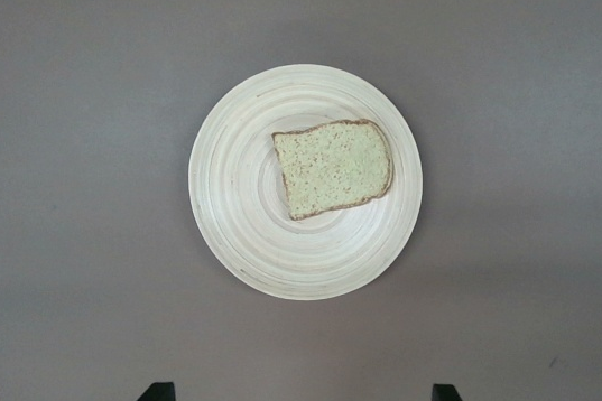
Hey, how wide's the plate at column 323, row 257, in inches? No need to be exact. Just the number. 12
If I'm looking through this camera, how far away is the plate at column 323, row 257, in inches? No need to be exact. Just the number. 24
